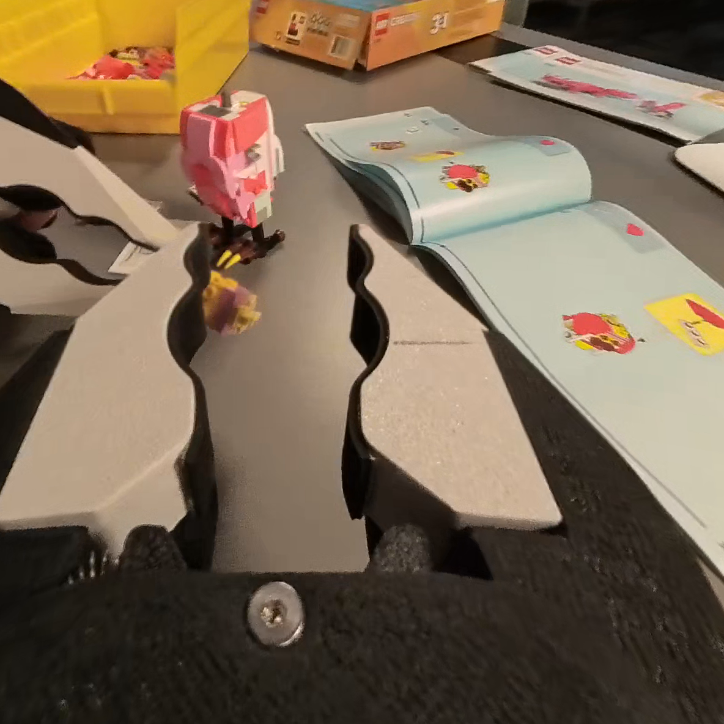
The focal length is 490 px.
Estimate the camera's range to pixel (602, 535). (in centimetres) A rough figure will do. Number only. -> 7
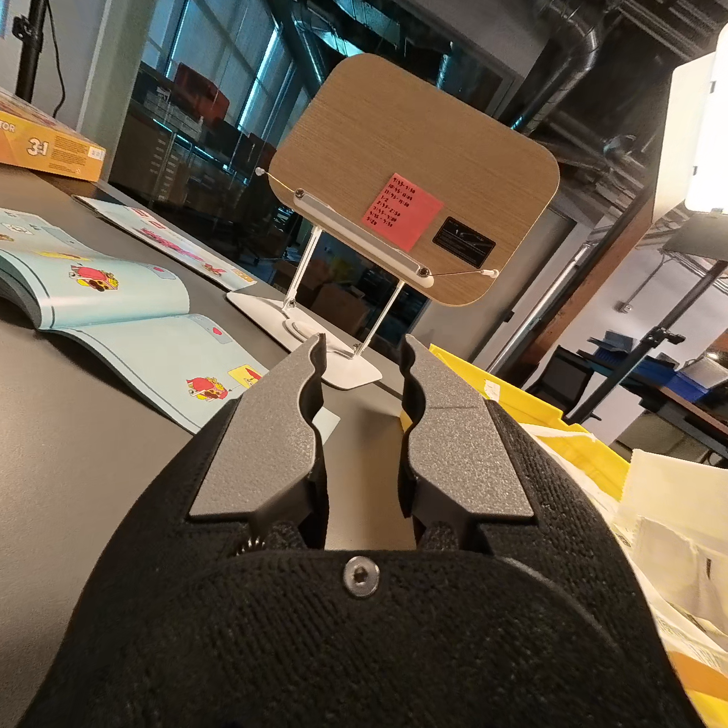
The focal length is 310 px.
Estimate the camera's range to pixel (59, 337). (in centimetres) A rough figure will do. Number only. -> 20
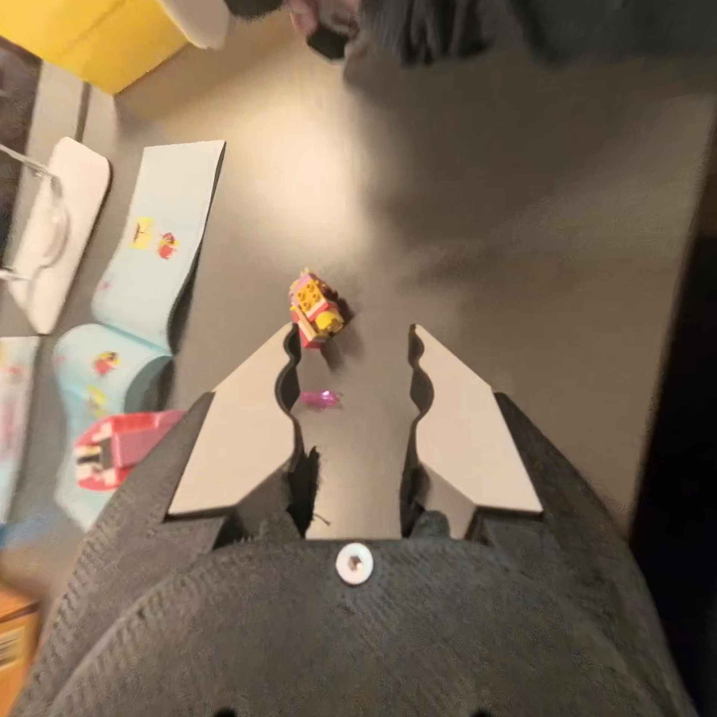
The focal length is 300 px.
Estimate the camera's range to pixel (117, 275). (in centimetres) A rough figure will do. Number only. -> 30
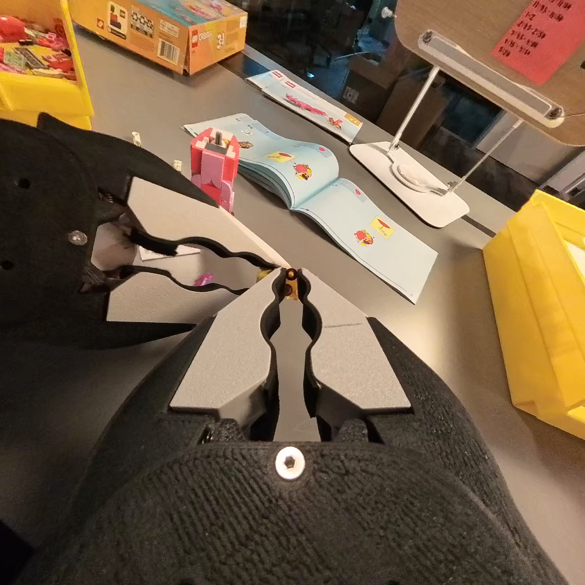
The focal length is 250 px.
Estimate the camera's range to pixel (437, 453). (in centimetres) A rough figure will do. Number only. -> 6
